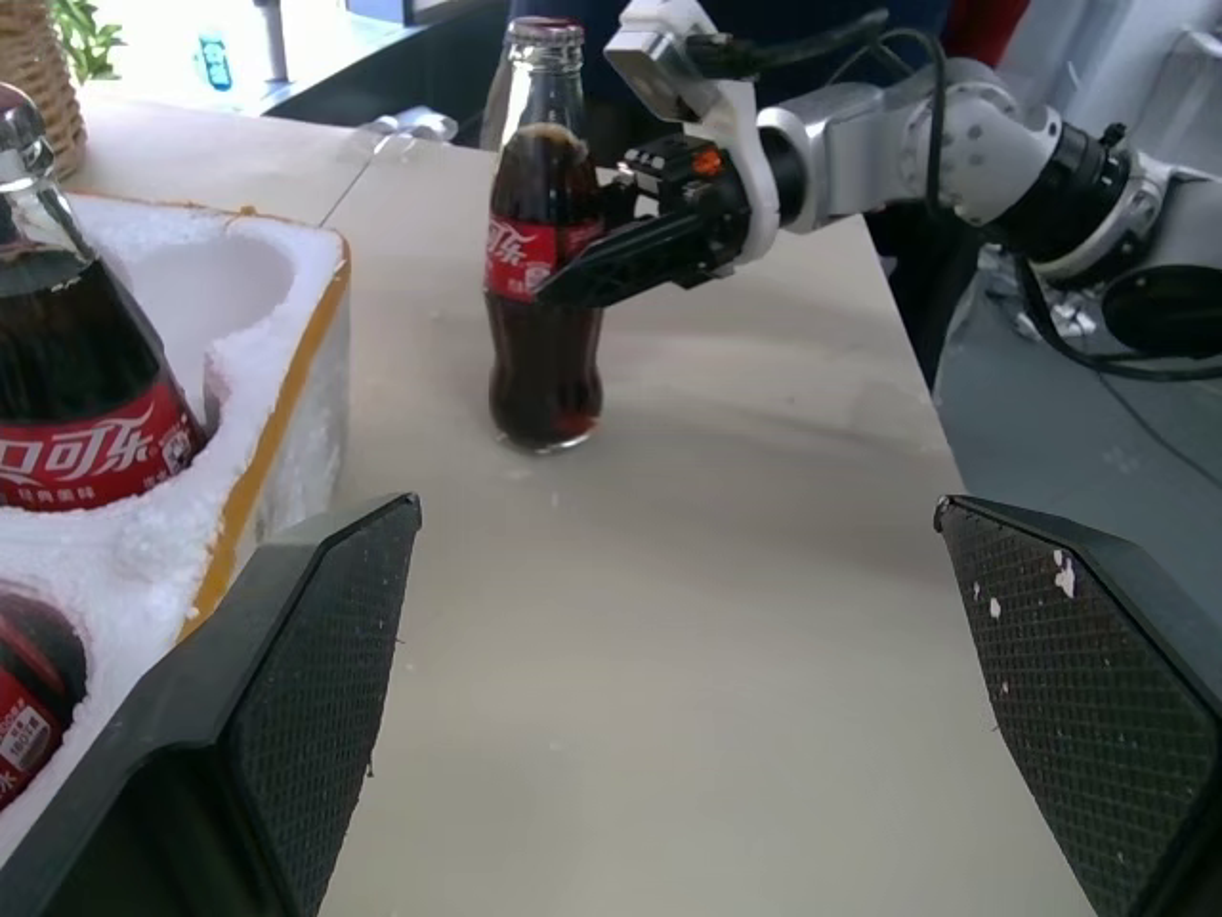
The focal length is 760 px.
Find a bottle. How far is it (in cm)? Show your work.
Position in the image: (545, 392)
Endpoints: (490, 234), (596, 235)
Size in pixels = √((596 − 490)² + (235 − 234)²) = 106 px
Physical size ≈ 4.3 cm
Depth = focal length × physical size ÷ size in pixels = 760 × 4.3 ÷ 106 = 30.8 cm
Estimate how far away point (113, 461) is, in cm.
19.3
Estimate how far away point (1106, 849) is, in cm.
6.8
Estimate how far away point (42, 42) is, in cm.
46.1
